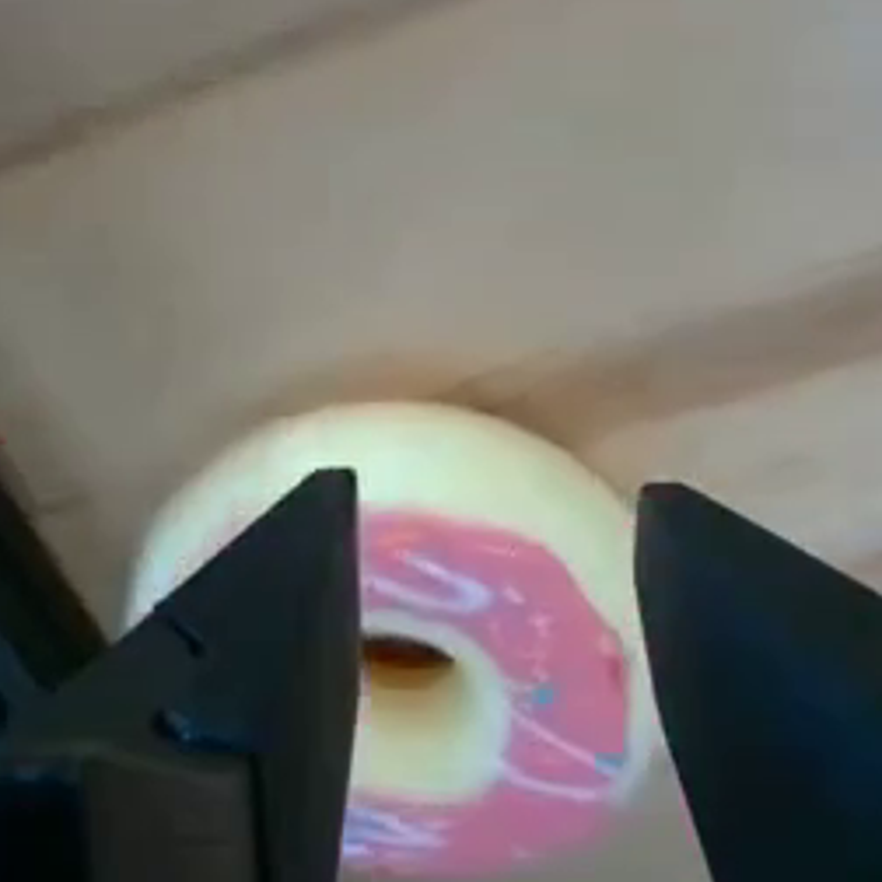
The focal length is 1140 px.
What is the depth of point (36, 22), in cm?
15.0
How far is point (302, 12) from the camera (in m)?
0.15
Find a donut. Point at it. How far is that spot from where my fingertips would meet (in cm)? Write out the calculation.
Where the fingertips would meet: pixel (513, 528), depth ~ 11.0 cm
Donut: pixel (512, 736), depth ~ 16.5 cm
Forward = object depth - fingertip depth = 16.5 - 11.0 = 5.5 cm
Right of the fingertips ~ 0.5 cm
Down from the fingertips ~ 4.0 cm
Total distance = sqrt(forward**2 + right**2 + down**2) = sqrt(5.5**2 + 0.5**2 + 4.0**2) = 6.8 cm
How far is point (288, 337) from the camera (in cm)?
16.9
